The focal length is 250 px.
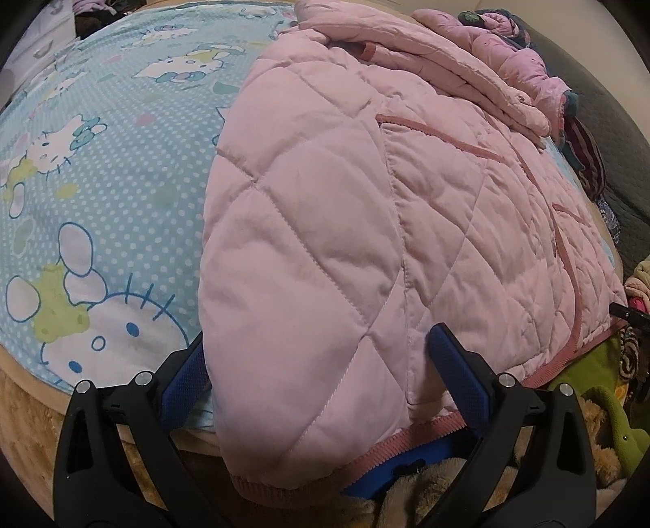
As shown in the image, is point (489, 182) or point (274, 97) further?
point (489, 182)

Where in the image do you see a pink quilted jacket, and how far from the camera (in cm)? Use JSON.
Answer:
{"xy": [345, 203], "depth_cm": 9.3}

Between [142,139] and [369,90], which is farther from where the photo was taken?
[369,90]

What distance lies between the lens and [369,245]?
92 millimetres

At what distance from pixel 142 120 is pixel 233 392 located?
0.180m

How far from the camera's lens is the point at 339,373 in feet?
0.244

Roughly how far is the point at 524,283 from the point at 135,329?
0.692 feet

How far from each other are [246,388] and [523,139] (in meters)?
0.466

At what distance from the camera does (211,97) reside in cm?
14.5

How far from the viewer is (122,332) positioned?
0.076 metres

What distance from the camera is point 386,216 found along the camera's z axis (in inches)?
3.94

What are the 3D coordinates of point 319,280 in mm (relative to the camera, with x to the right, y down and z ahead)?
(-2, 7, 81)

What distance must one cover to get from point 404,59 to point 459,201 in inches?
8.84

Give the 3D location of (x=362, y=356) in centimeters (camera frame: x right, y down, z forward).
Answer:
(1.3, 3.4, 8.3)

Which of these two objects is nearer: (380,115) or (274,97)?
(274,97)

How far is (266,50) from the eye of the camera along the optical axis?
147 mm

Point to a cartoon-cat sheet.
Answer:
(102,163)

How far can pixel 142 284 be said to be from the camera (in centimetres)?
8.7

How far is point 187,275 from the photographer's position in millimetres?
94
